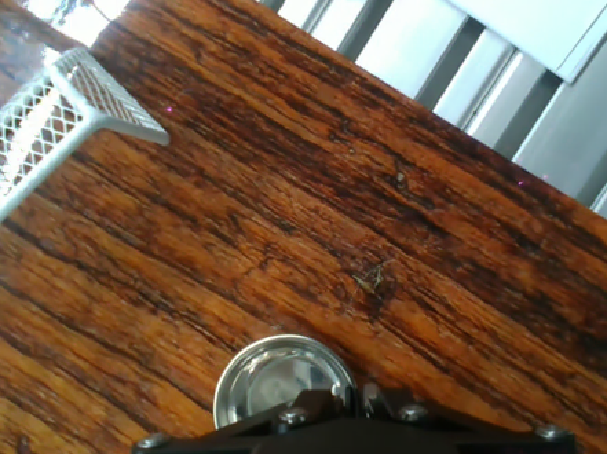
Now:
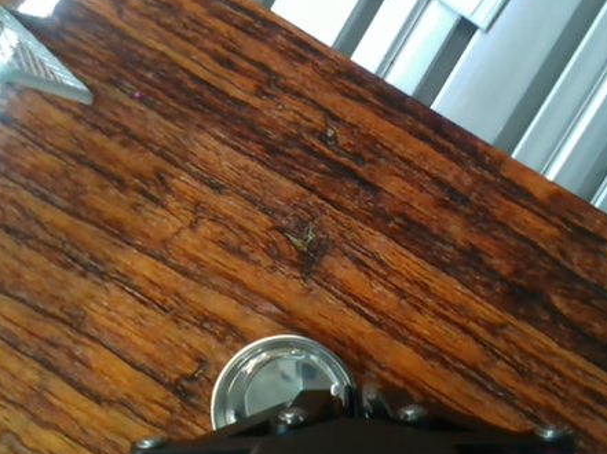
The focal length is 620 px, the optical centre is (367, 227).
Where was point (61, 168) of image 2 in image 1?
[135, 206]
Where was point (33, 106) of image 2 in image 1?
[109, 145]
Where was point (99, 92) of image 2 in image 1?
[176, 134]
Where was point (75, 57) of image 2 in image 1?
[152, 98]
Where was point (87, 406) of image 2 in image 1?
hidden
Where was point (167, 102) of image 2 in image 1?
[241, 144]
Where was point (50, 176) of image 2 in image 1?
[124, 214]
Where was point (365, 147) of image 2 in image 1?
[435, 192]
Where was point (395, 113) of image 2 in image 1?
[466, 159]
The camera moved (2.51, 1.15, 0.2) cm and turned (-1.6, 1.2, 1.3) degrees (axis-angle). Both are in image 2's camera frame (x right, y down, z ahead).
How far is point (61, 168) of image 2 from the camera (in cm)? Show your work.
Match in image 1: (135, 206)
Lens distortion: small
Without the rotation = (135, 206) rotated by (1.6, -1.2, -1.3) degrees = (119, 194)
Parallax in x = 119 − 61 = 58 px
Pixels from centre = 119 − 367 = -248 px
Depth = (focal length × move right − pixels from centre × move ahead) ÷ parallax = (620 × 2.51 − (-248) × 0.2) ÷ 58 = (1556.2 − (-49.6)) ÷ 58 = 1605.8 ÷ 58 = 27.7 cm
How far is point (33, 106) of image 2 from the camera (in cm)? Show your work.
Match in image 1: (109, 145)
Lens distortion: small
Without the rotation = (109, 145) rotated by (1.6, -1.2, -1.3) degrees = (91, 133)
Parallax in x = 91 − 33 = 58 px
Pixels from centre = 91 − 367 = -276 px
Depth = (focal length × move right − pixels from centre × move ahead) ÷ parallax = (620 × 2.51 − (-276) × 0.2) ÷ 58 = (1556.2 − (-55.2)) ÷ 58 = 1611.4 ÷ 58 = 27.8 cm
